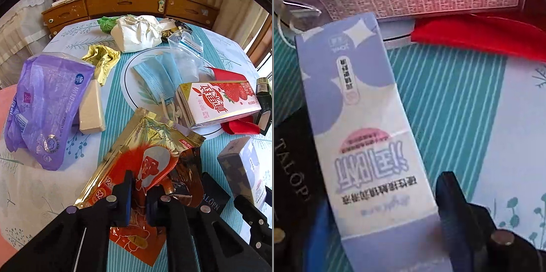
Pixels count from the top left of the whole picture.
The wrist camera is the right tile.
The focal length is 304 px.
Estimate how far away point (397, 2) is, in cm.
16.2
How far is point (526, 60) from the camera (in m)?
0.164
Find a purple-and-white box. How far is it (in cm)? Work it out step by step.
Location: (361, 135)
Opposite edges: (323, 177), (418, 149)
Apparent size = √((418 − 323)² + (177 − 149)²) = 99 px
Actual size ≈ 3.5 cm
Depth = focal length × actual size ÷ apparent size = 304 × 3.5 ÷ 99 = 10.7 cm
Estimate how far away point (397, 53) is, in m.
0.181
